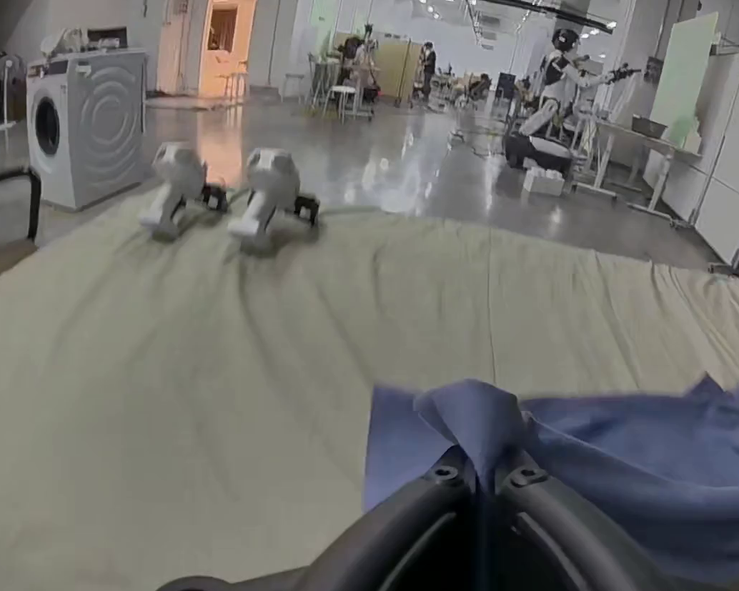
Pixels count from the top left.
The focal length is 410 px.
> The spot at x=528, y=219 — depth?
265.6 cm.
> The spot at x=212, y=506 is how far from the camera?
34.0 cm.
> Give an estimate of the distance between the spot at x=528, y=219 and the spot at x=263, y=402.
260.2 cm.
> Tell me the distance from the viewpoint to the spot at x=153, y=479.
35.5 cm.
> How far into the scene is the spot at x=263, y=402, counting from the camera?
46.0 cm.
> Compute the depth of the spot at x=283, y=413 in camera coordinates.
44.8 cm.
